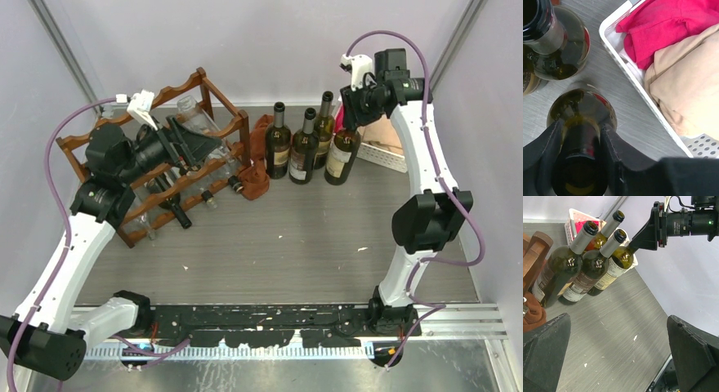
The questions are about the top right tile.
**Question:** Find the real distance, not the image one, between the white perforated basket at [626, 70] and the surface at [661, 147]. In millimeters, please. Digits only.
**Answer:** 203

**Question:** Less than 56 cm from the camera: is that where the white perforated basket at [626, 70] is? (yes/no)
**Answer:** yes

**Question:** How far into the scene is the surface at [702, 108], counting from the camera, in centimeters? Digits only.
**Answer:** 33.1

